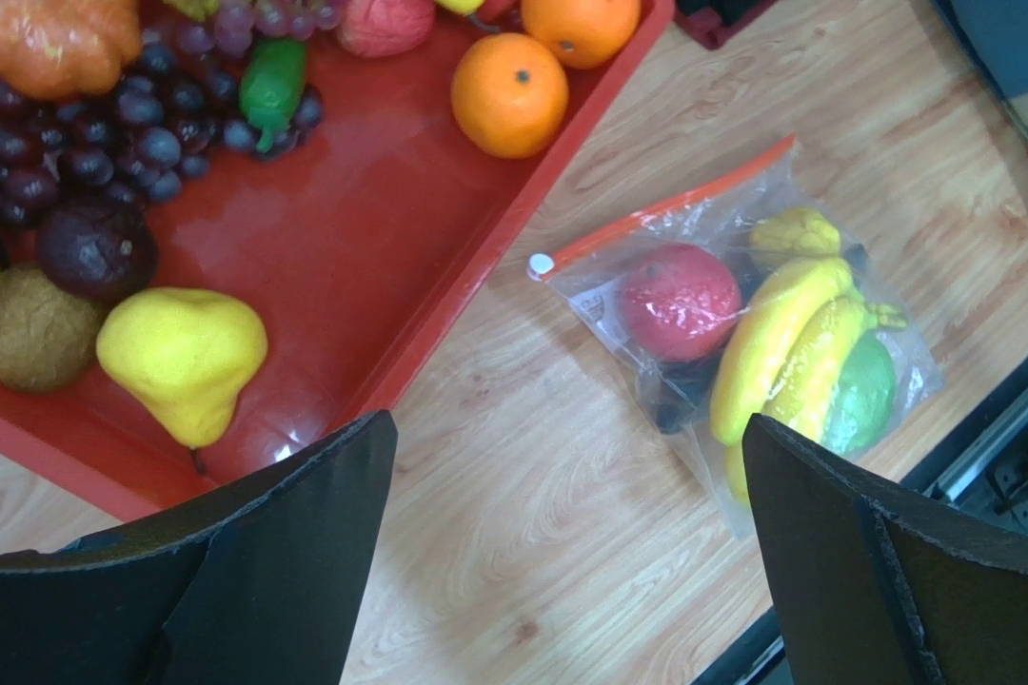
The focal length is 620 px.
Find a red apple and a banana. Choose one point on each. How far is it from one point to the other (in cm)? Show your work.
Red apple: pixel (680, 293), depth ≈ 39.9 cm
Banana: pixel (806, 282), depth ≈ 39.9 cm
Offset across the image ≈ 8.3 cm
Depth offset = 39.9 - 39.9 = 0.0 cm
Straight-line distance = sqrt(offset across the image^2 + depth offset^2) = sqrt(8.3^2 + 0.0^2) = 8.3 cm
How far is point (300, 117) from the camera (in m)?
0.364
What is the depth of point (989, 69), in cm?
59.0
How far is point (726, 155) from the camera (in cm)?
50.5
